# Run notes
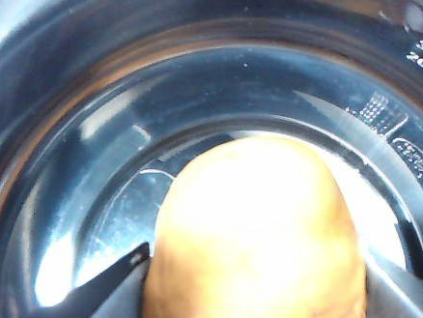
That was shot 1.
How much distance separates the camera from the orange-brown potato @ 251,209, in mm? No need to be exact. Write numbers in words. one hundred two millimetres
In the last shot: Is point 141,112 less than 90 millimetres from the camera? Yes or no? no
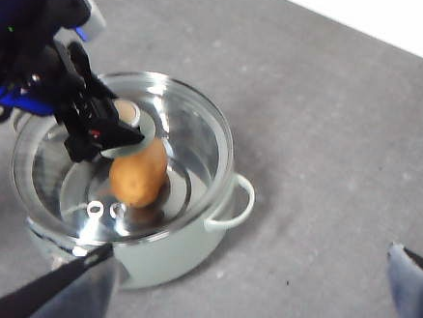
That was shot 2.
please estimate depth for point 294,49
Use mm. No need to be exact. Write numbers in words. eight hundred seven millimetres
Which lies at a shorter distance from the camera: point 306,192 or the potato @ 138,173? the potato @ 138,173
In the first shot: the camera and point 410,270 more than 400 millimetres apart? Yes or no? no
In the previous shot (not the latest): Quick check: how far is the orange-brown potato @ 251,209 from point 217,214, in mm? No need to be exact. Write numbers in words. eight millimetres
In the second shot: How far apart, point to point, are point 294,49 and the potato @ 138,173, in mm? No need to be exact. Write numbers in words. four hundred thirty-three millimetres
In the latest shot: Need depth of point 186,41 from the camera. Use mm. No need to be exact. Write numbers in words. eight hundred nineteen millimetres
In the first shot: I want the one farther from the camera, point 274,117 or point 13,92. point 274,117
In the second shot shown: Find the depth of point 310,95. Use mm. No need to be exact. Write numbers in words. seven hundred thirty-eight millimetres
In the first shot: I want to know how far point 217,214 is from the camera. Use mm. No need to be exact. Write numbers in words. one hundred two millimetres
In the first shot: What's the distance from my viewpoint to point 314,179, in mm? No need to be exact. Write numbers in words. one hundred six millimetres
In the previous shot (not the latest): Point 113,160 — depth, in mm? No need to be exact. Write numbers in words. one hundred seventy-four millimetres
